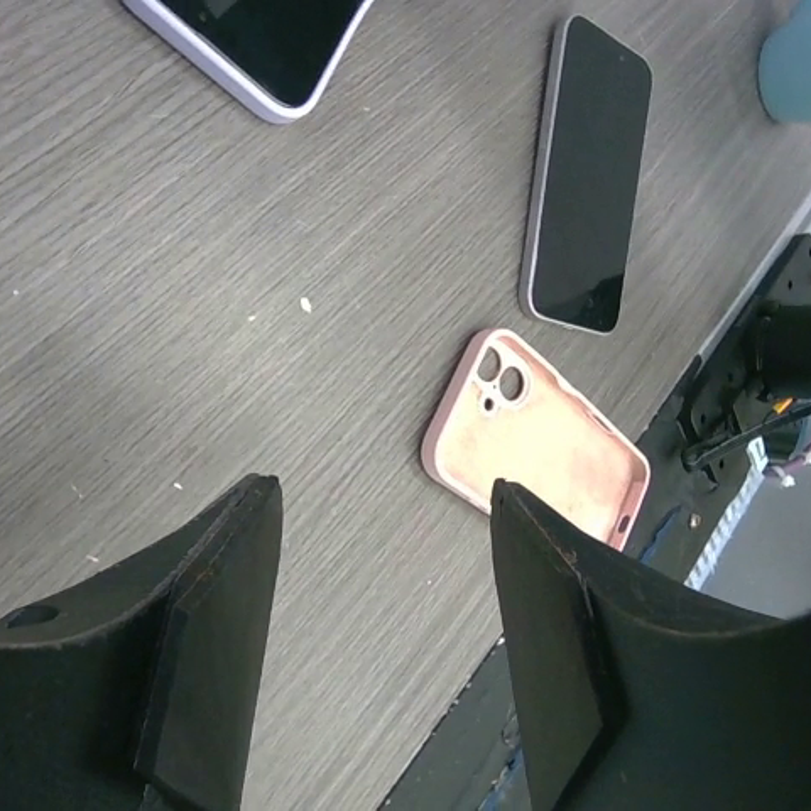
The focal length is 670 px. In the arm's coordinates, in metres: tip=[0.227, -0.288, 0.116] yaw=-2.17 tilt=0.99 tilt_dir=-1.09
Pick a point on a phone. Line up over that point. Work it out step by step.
Phone: at (597, 97)
Going straight down, the gripper lands at: (215, 450)
Gap right in the picture ≈ 0.192 m
Gap up in the picture ≈ 0.164 m
Picture right, in the arm's axes = (cos(yaw), sin(yaw)) = (cos(-2.17), sin(-2.17)) = (-0.564, -0.826)
Picture up, in the arm's axes = (-sin(yaw), cos(yaw)) = (0.826, -0.564)
Move = gap right × picture right + gap up × picture up = 0.192 × (-0.564, -0.826) + 0.164 × (0.826, -0.564) = (0.027, -0.251) m
Target = tip + move = (0.227, -0.288) + (0.027, -0.251) = (0.254, -0.539) m
Length of the move = √(0.027² + (-0.251)²) = 0.252 m
Already lined up (within 0.02 m)? 0.252 ≥ 0.02, so no
